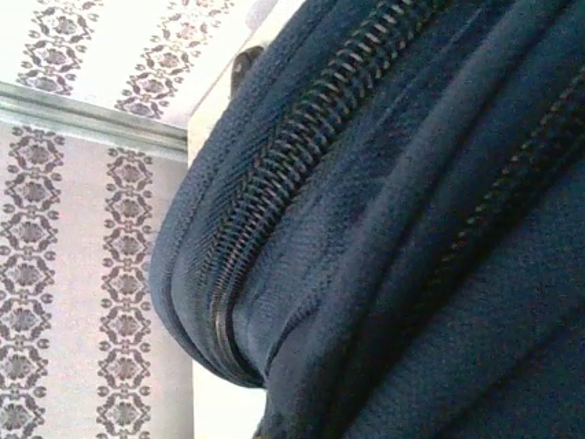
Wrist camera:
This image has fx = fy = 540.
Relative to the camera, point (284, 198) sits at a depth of 7.6cm.
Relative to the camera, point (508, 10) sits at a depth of 6.4cm.
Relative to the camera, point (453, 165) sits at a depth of 6.1cm.
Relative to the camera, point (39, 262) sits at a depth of 71.6cm.
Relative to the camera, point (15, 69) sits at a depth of 73.4cm.
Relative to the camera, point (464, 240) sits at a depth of 6.2cm.
